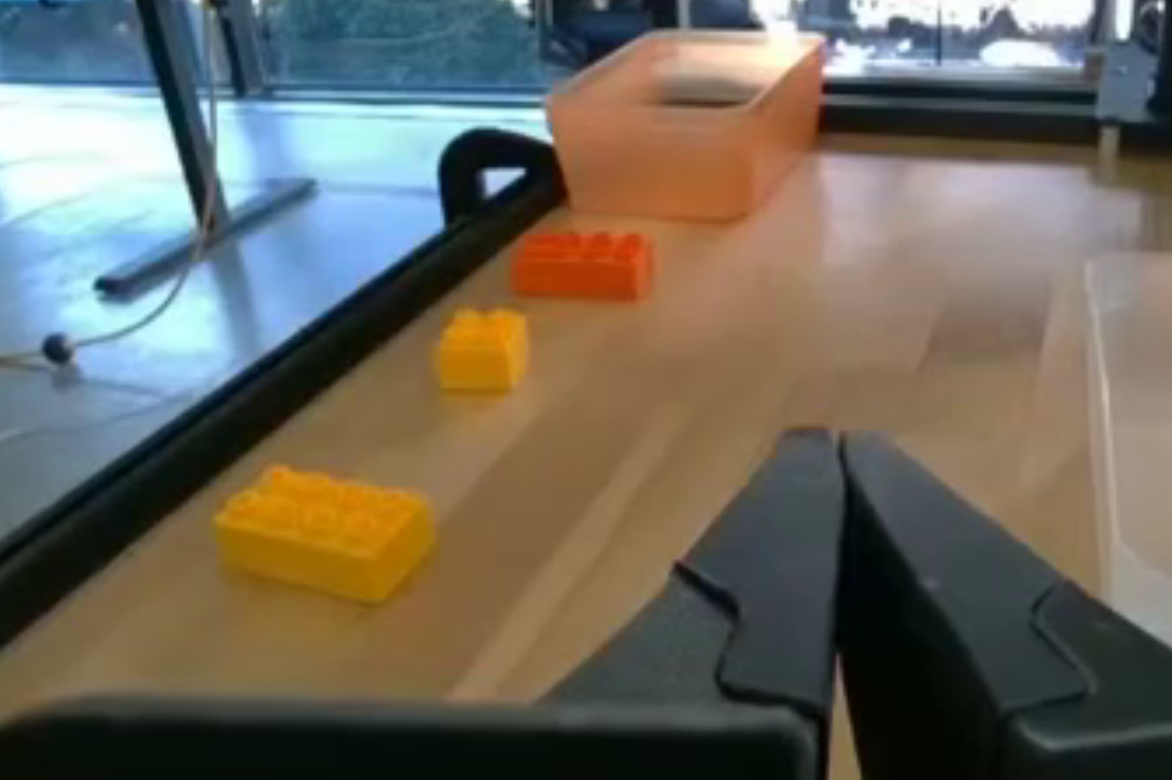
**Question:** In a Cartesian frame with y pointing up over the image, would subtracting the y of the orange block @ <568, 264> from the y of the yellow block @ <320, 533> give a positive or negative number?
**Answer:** negative

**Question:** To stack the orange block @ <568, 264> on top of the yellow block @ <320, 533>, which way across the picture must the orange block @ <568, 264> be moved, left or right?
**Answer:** left

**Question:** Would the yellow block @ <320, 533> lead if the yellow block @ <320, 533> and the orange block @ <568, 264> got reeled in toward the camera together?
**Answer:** yes

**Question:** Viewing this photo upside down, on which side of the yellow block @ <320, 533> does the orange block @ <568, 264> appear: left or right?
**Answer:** left

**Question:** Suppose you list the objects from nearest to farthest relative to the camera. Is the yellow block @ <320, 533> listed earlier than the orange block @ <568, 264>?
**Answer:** yes

